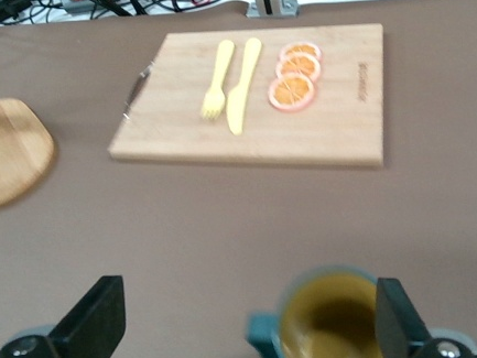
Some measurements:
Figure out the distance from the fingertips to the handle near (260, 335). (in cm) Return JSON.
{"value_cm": 15.8}
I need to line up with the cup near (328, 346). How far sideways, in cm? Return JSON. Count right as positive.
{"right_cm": 4.8}
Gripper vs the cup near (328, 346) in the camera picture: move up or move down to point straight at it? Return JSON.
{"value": "down"}
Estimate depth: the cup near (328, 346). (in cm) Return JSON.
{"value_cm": 31.2}
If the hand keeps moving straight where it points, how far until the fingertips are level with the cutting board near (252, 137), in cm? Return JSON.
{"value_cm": 34.0}
